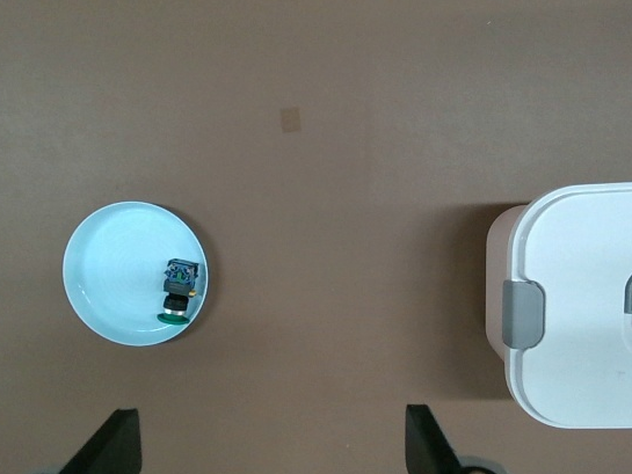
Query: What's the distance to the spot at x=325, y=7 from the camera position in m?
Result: 0.546 m
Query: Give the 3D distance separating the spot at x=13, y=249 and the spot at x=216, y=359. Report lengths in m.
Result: 0.303 m
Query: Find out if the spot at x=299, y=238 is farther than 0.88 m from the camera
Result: No
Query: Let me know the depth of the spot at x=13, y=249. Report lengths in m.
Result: 0.574 m
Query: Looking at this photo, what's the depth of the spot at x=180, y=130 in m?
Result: 0.560 m
